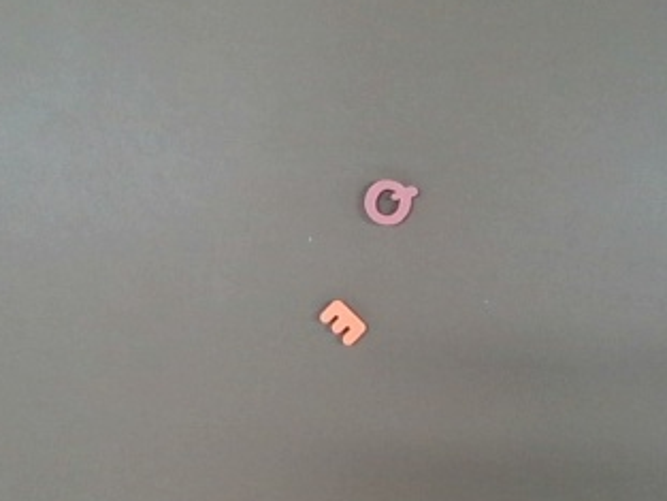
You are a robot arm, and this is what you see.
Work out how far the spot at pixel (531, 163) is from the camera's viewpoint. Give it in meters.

0.618

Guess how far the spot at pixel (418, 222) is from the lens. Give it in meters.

0.616

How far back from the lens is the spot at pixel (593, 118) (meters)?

0.619

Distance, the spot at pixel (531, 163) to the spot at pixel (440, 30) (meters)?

0.115

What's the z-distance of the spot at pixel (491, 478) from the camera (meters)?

0.621

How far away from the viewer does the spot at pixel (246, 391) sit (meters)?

0.614

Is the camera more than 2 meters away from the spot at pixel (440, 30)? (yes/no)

no

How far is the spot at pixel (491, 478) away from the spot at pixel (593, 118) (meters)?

0.276

